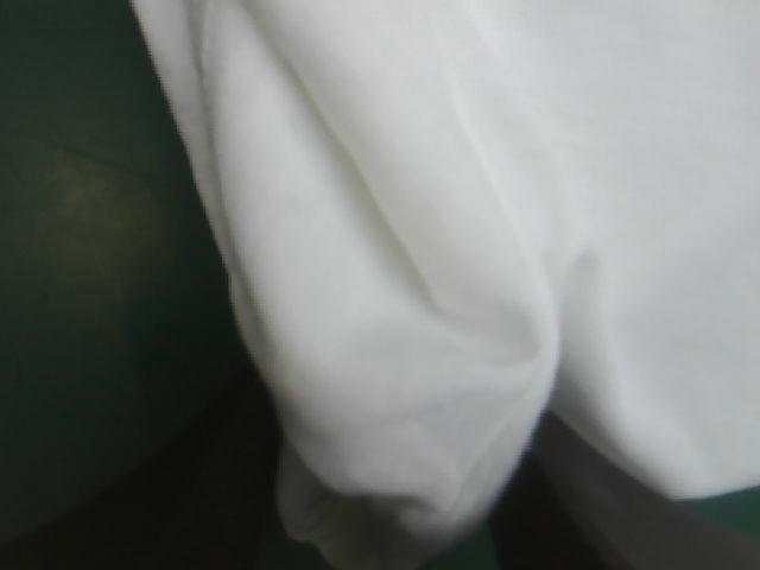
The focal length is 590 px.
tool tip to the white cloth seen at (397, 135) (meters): 0.06
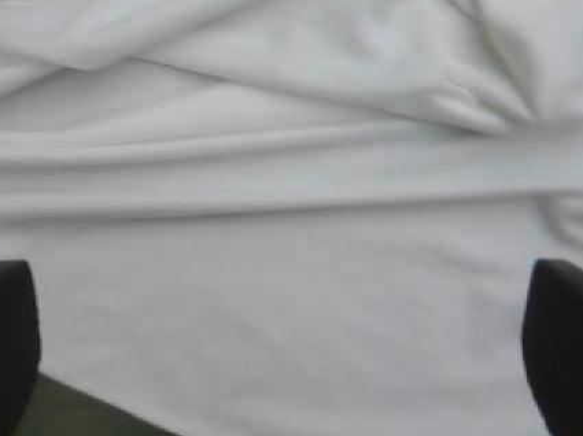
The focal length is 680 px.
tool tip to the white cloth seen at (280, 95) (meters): 0.21
